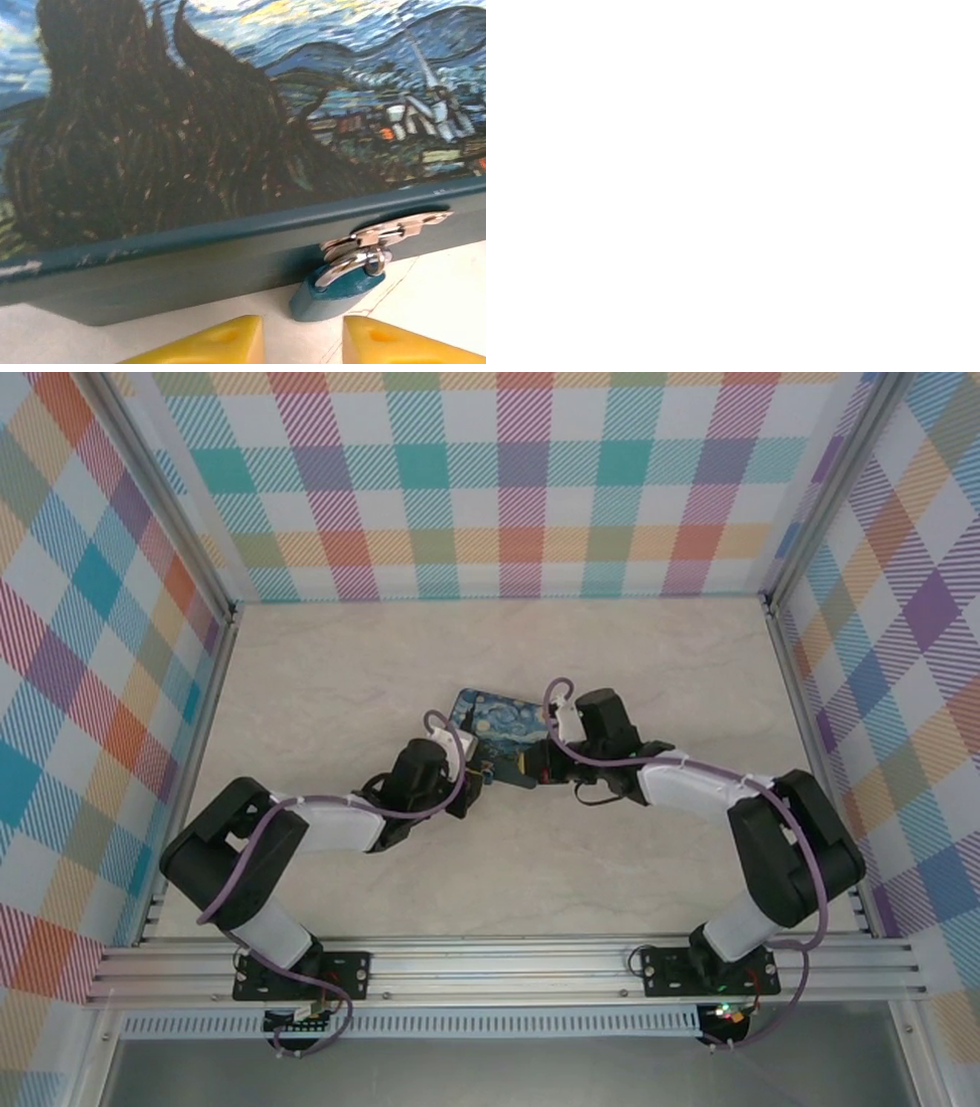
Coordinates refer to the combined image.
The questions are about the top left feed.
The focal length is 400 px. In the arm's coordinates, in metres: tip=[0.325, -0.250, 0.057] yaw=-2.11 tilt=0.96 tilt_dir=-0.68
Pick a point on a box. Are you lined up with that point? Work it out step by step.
Box: at (235, 95)
Going straight down, the gripper lands at: (279, 353)
Error right in the picture ≈ -0.019 m
Error up in the picture ≈ 0.038 m
Picture right, in the arm's axes = (cos(yaw), sin(yaw)) = (cos(-2.11), sin(-2.11)) = (-0.513, -0.858)
Picture up, in the arm's axes = (-sin(yaw), cos(yaw)) = (0.858, -0.513)
Move = error right · picture right + error up · picture up = -0.019 · (-0.513, -0.858) + 0.038 · (0.858, -0.513) = (0.042, -0.003) m
New position = tip + move = (0.325, -0.250) + (0.042, -0.003) = (0.367, -0.253) m
Distance to move = √(0.042² + (-0.003)²) = 0.042 m
Lined up (within 0.02 m)? 0.042 ≥ 0.02, so no
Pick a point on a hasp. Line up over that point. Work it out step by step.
Hasp: at (392, 231)
Going straight down, the gripper lands at: (279, 353)
Error right in the picture ≈ 0.016 m
Error up in the picture ≈ 0.019 m
Picture right, in the arm's axes = (cos(yaw), sin(yaw)) = (cos(-2.11), sin(-2.11)) = (-0.513, -0.858)
Picture up, in the arm's axes = (-sin(yaw), cos(yaw)) = (0.858, -0.513)
Move = error right · picture right + error up · picture up = 0.016 · (-0.513, -0.858) + 0.019 · (0.858, -0.513) = (0.008, -0.023) m
New position = tip + move = (0.325, -0.250) + (0.008, -0.023) = (0.333, -0.273) m
Distance to move = √(0.008² + (-0.023)²) = 0.024 m
Lined up before the move (within 0.02 m)? 0.024 ≥ 0.02, so no
